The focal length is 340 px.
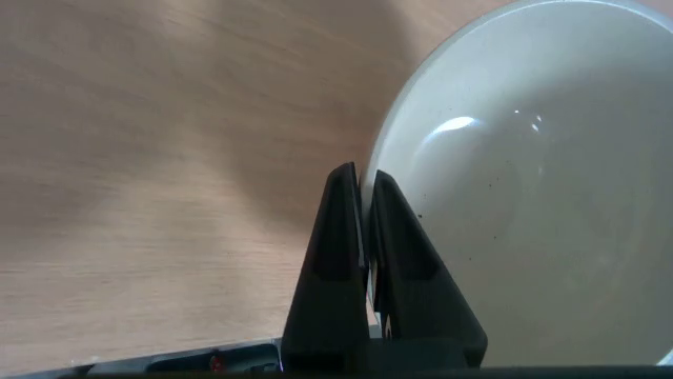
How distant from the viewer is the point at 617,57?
0.123m

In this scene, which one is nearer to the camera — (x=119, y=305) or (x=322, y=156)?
(x=119, y=305)

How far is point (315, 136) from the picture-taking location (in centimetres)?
16.7

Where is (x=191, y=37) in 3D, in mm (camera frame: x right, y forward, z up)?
(-57, 134, 61)

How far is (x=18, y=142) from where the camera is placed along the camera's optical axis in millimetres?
103

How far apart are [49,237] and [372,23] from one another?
0.176 m

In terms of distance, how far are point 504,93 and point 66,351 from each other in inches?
7.18

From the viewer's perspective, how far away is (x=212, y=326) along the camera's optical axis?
13.5 cm

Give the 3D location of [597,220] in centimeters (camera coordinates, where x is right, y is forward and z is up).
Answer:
(11.5, 14.9, -1.3)

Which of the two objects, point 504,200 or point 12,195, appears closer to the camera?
point 12,195

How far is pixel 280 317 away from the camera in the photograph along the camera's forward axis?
153 mm

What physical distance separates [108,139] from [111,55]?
2.9cm

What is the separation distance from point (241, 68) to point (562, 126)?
0.459 ft

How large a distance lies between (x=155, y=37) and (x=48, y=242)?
0.261 feet

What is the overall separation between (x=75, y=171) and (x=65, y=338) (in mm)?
54

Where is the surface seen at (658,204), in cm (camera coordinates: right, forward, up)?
(13.0, 13.7, -0.5)

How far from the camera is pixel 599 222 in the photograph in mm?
149

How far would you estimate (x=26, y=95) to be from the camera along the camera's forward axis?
105 millimetres

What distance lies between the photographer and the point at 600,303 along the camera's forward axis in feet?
0.468

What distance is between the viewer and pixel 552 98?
14.1 centimetres
